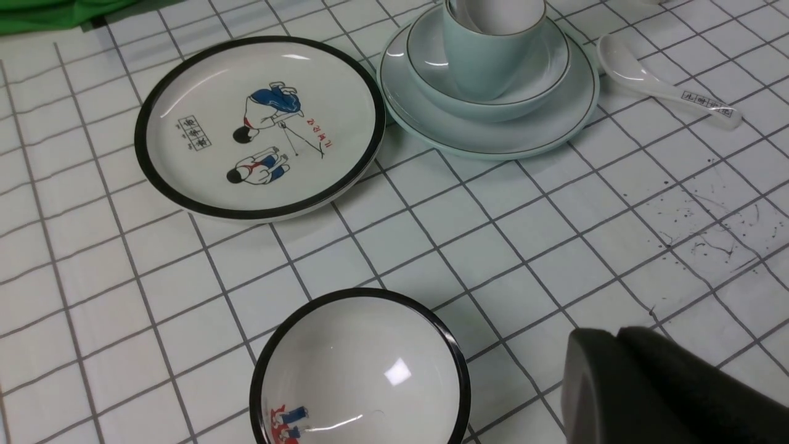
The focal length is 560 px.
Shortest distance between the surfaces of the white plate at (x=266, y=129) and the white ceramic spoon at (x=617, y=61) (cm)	19.7
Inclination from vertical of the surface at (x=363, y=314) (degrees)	24
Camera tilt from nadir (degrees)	33
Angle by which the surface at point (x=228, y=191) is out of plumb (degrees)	85
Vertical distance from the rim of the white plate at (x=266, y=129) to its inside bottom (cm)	1.7
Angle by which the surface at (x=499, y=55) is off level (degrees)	76
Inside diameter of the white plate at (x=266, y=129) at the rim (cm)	17.6
